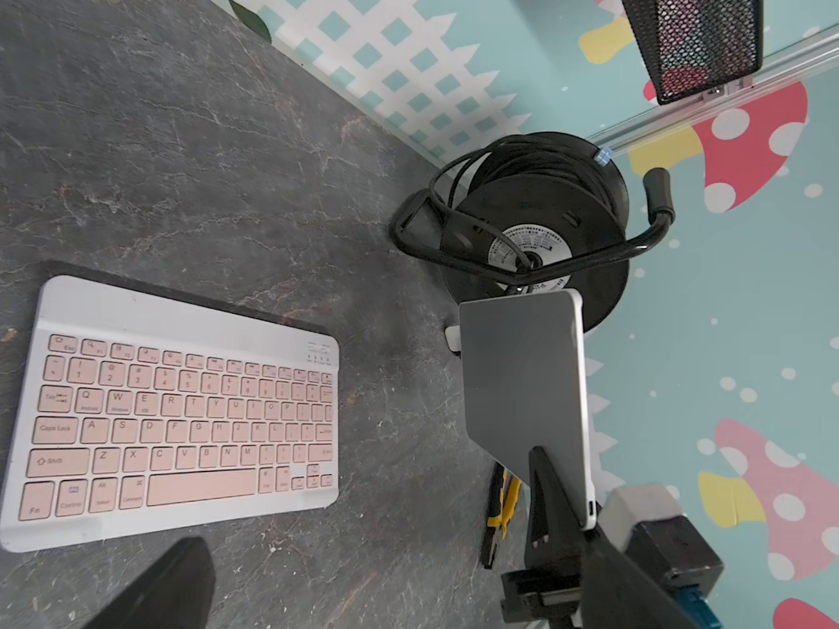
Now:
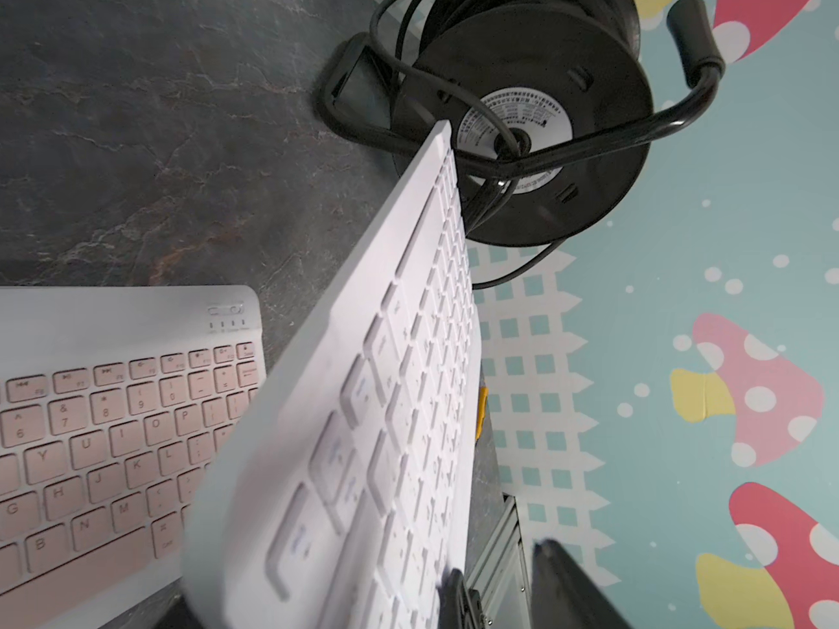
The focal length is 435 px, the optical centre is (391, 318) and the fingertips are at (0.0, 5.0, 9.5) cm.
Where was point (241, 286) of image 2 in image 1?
[330, 337]
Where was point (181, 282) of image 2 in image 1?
[296, 327]
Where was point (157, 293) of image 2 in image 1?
[283, 329]
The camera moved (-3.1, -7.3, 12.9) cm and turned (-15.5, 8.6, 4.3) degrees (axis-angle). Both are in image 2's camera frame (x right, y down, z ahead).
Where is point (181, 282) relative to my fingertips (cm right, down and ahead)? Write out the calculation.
Same point in image 1: (296, 327)
Lens distortion: small
Without the rotation = (296, 327) rotated by (15.5, -8.6, -4.3) degrees = (217, 215)
Shift in y = 215 - 282 = -67 px
Pixels from centre = 215 - 318 = -103 px
Depth = (focal length * move down - pixels from centre * move ahead) / shift = (435 * (-7.3) - (-103) * 12.9) / (-67) = (-3175.5 - (-1328.7)) / (-67) = -1846.8 / (-67) = 27.6 cm
Right of the camera ~ -13.3 cm
Down from the camera ~ -2.1 cm
Offset = (right, down, depth) - fingertips = (-13.3, -2.1, 27.6) - (0.0, 5.0, 9.5) = (-13.3, -7.1, 18.1) cm
Between the fingers? no
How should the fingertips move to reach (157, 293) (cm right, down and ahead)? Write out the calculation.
Same point in image 1: (283, 329)
Lens distortion: small
Without the rotation = (283, 329) rotated by (15.5, -8.6, -4.3) degrees = (202, 218)
Shift in y = 218 - 293 = -75 px
Pixels from centre = 218 - 318 = -100 px
Depth = (focal length * move down - pixels from centre * move ahead) / shift = (435 * (-7.3) - (-100) * 12.9) / (-75) = (-3175.5 - (-1290)) / (-75) = -1885.5 / (-75) = 25.1 cm
Right of the camera ~ -13.5 cm
Down from the camera ~ -1.3 cm
Offset = (right, down, depth) - fingertips = (-13.5, -1.3, 25.1) - (0.0, 5.0, 9.5) = (-13.5, -6.3, 15.6) cm
Between the fingers? no
